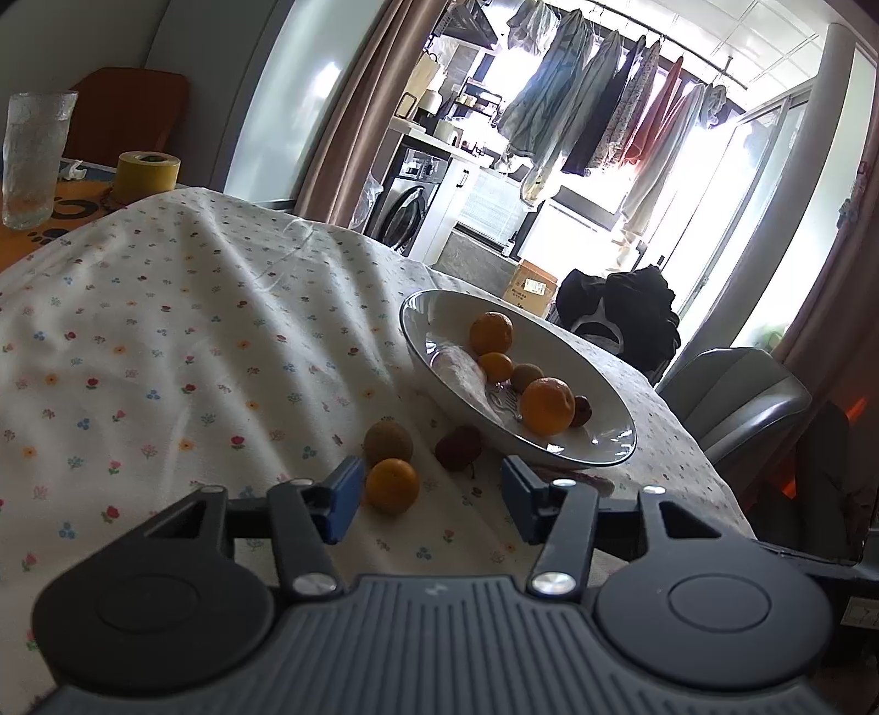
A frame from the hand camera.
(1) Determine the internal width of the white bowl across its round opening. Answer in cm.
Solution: Approx. 19.4 cm.
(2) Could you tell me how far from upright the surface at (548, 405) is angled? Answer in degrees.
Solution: Approx. 33°.
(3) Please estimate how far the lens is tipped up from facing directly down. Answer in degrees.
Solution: Approx. 63°.
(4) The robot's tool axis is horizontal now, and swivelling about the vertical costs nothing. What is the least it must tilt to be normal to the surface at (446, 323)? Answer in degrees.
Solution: Approx. 52°.
